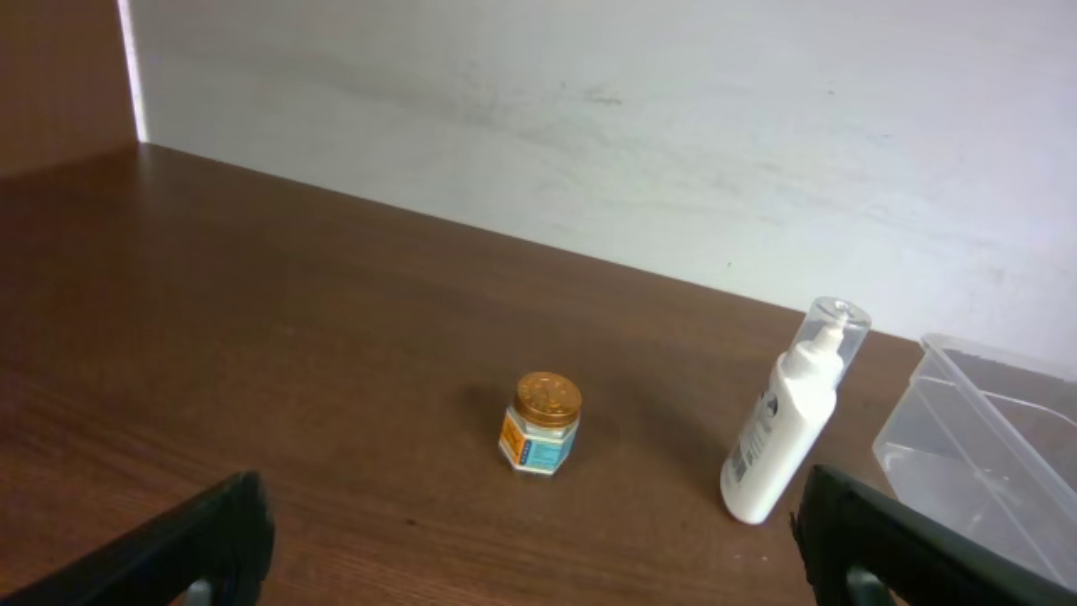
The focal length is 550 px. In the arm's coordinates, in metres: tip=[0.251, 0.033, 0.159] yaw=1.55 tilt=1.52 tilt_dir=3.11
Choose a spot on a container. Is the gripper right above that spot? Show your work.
Container: at (983, 428)
Going straight down, the gripper lands: below the picture
Offset right in the picture ≈ 0.272 m
Offset up in the picture ≈ 0.167 m
Picture right, in the arm's axes = (cos(yaw), sin(yaw)) = (cos(1.55), sin(1.55)) = (0.021, 1.000)
Picture up, in the arm's axes = (-sin(yaw), cos(yaw)) = (-1.000, 0.021)
Move = offset right × picture right + offset up × picture up = 0.272 × (0.021, 1.000) + 0.167 × (-1.000, 0.021) = (-0.161, 0.276) m
Goal = tip + move = (0.251, 0.033) + (-0.161, 0.276) = (0.090, 0.309) m
Length of the move = √((-0.161)² + 0.276²) = 0.320 m
Lined up (within 0.02 m)? 0.320 ≥ 0.02, so no
